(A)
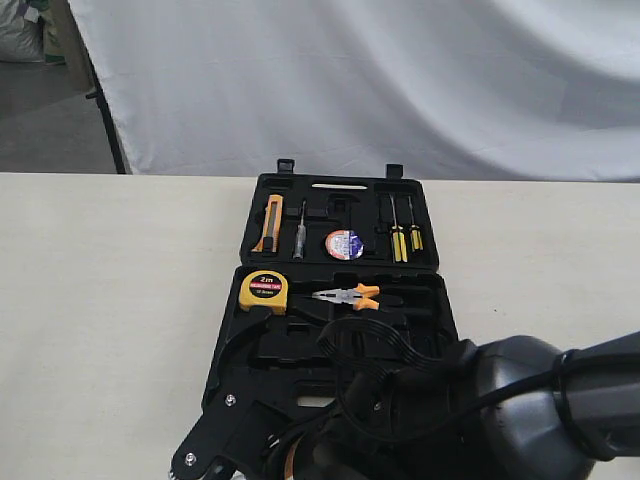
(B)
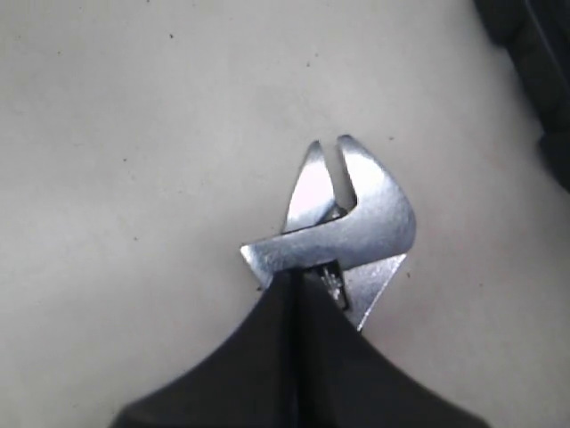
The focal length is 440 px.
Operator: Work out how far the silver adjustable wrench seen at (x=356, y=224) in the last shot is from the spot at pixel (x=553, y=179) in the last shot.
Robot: 63 mm
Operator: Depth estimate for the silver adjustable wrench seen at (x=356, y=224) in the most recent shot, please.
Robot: 135 mm
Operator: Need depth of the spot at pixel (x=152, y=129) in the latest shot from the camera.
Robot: 138 mm
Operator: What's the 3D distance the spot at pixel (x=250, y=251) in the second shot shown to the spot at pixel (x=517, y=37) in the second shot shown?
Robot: 101 mm
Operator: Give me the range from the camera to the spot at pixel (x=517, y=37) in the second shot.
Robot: 131 mm
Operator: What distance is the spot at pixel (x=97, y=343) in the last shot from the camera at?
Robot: 132 mm
